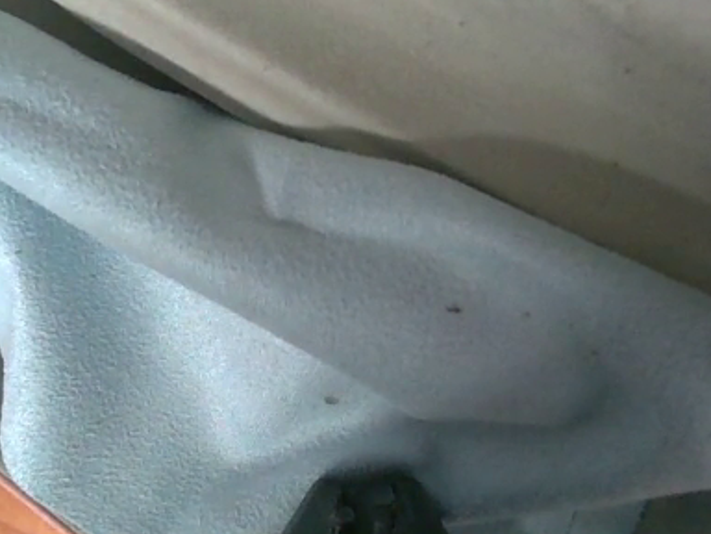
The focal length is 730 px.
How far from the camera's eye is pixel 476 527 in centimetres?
8.8

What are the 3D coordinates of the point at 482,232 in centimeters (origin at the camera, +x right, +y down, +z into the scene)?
(1.2, -0.3, 6.8)

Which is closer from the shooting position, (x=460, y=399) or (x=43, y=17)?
(x=460, y=399)

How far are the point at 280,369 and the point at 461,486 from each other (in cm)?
2.6

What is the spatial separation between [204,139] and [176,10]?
2.3 centimetres

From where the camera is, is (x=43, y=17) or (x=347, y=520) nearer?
(x=347, y=520)

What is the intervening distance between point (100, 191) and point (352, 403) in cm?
3.8

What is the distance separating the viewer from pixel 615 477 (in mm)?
72

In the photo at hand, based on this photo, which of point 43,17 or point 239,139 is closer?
point 239,139

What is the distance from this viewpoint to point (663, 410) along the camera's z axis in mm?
66

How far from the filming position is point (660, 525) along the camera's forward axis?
8.2 cm

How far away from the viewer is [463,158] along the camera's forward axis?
0.273 ft

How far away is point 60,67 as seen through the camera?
80 millimetres

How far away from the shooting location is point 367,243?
7.1 cm

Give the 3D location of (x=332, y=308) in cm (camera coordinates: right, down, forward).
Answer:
(-0.2, 0.4, 7.1)

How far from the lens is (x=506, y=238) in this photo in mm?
68

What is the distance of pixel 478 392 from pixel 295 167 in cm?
2.9

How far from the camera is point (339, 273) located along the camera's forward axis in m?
0.07

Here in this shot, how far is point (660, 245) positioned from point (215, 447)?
0.06m

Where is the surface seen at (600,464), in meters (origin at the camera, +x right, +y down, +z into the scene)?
(0.024, 0.020, 0.072)

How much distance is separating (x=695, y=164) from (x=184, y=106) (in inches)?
2.19
